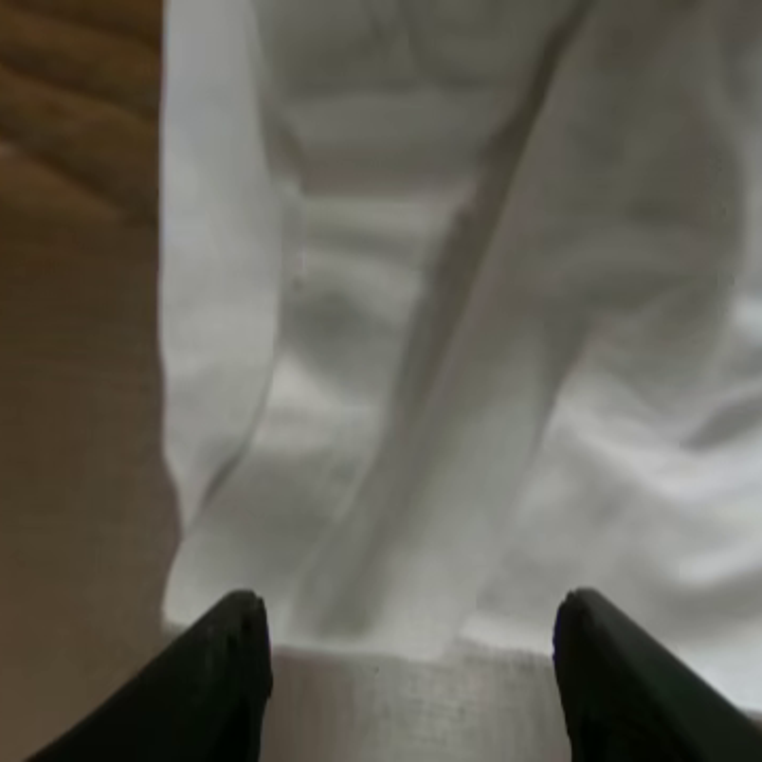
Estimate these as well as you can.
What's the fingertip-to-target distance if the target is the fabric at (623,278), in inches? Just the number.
3
